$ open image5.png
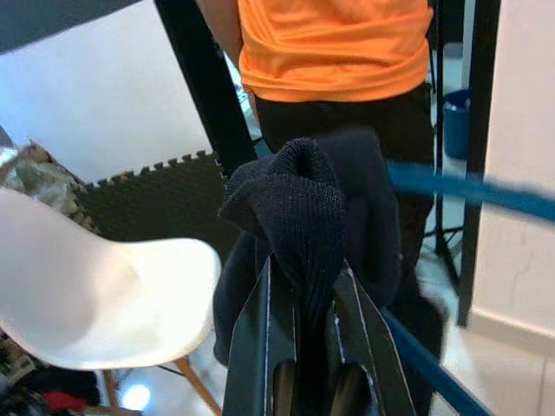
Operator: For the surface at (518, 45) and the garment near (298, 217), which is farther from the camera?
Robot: the surface at (518, 45)
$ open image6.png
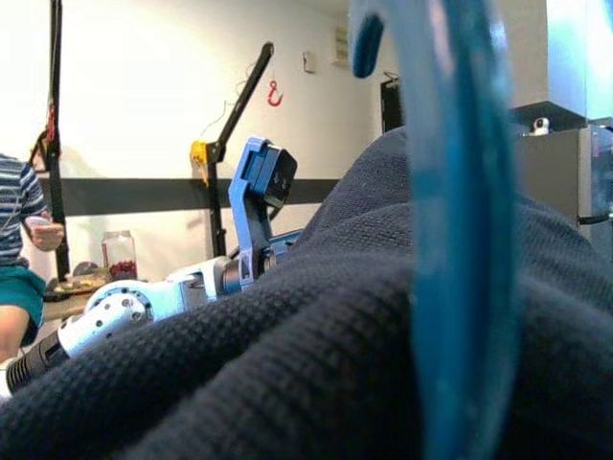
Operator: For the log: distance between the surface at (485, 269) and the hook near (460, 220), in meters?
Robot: 0.009 m
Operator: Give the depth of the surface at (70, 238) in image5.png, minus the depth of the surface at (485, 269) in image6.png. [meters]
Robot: 0.813 m
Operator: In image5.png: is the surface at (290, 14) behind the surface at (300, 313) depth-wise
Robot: yes
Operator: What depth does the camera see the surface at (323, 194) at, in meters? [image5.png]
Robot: 0.076 m
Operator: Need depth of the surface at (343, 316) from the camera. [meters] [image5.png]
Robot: 0.070 m
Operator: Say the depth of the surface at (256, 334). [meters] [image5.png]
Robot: 0.067 m
